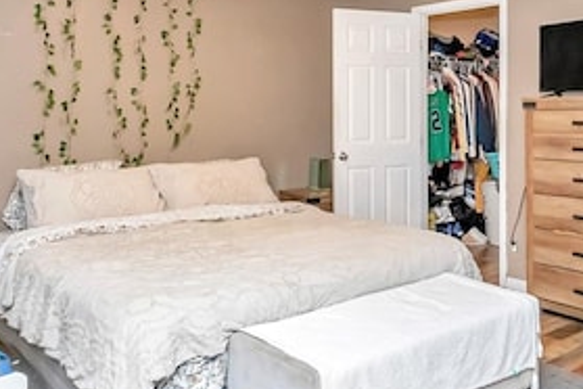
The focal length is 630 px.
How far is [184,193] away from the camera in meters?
4.16

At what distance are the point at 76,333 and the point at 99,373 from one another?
0.86 ft

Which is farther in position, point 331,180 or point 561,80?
point 331,180

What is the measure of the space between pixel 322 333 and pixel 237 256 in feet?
2.29

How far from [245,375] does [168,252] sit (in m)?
0.86

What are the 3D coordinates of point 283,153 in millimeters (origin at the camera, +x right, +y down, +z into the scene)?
(-65, -356, 5263)

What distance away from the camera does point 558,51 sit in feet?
12.8

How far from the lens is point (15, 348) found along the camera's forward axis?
353cm

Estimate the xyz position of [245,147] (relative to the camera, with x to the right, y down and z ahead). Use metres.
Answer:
(-0.36, -0.39, 5.01)

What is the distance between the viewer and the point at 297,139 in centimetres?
534

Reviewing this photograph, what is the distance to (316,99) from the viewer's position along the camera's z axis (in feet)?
17.8

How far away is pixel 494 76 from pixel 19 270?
14.2ft

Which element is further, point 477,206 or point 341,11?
point 477,206

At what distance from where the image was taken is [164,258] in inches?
118

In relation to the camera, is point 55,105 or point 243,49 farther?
point 243,49

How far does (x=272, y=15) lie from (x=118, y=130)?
1.59m

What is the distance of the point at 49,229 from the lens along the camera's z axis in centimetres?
351

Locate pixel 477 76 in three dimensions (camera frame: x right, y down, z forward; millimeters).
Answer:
(1713, -1092, 5648)

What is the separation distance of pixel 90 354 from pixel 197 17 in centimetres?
283

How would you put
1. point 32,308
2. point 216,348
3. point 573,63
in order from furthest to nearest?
1. point 573,63
2. point 32,308
3. point 216,348

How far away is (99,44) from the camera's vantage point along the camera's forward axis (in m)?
4.21

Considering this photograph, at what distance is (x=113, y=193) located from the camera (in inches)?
153

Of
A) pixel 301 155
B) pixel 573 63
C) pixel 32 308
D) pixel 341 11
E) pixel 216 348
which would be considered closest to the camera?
pixel 216 348
